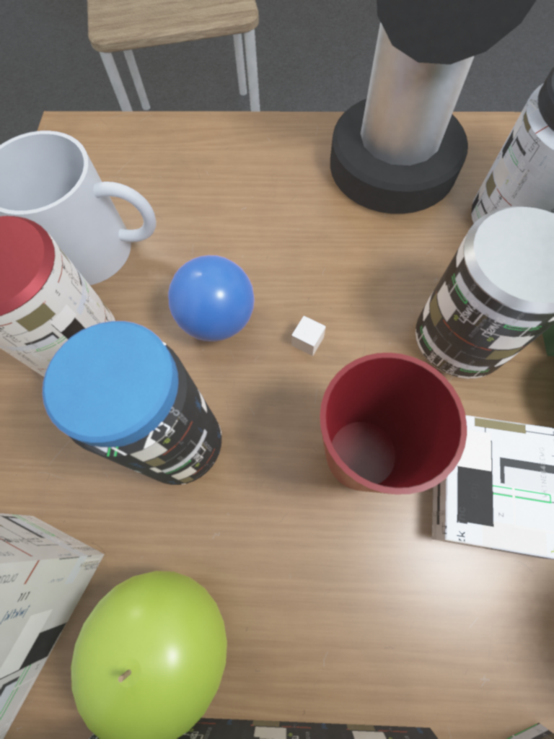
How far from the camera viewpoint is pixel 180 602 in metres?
0.22

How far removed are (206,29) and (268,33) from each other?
908mm

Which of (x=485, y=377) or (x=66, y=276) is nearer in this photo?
(x=66, y=276)

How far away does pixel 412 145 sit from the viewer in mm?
347

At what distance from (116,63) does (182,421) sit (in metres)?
2.08

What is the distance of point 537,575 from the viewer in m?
0.28

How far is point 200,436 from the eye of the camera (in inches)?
9.60

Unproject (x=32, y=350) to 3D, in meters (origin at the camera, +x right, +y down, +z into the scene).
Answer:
(-0.162, -0.013, 0.278)

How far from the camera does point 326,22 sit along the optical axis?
1.79m

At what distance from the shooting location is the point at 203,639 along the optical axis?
21.6 centimetres

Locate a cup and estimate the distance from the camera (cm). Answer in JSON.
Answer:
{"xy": [392, 425], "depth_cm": 29.6}

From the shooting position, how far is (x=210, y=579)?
281 mm

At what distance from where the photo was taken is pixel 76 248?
328 mm

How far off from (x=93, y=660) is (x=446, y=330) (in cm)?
27.8

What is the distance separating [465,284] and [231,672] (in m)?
0.28

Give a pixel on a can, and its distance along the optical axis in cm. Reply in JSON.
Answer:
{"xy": [491, 294], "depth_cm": 23.4}

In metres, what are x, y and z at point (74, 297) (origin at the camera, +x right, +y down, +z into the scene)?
(-0.133, -0.047, 0.276)

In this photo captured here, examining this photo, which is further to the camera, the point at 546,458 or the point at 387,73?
the point at 387,73

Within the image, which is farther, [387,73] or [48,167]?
[48,167]
